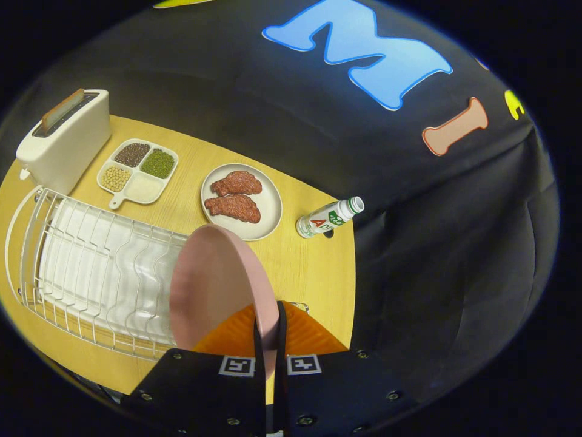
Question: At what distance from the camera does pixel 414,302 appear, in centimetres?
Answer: 62

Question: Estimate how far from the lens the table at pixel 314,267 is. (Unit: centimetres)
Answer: 52

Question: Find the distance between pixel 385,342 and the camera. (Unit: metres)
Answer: 0.62

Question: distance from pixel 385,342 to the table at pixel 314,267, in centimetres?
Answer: 58

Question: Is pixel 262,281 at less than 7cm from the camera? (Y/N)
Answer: N

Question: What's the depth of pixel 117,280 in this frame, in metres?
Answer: 0.22

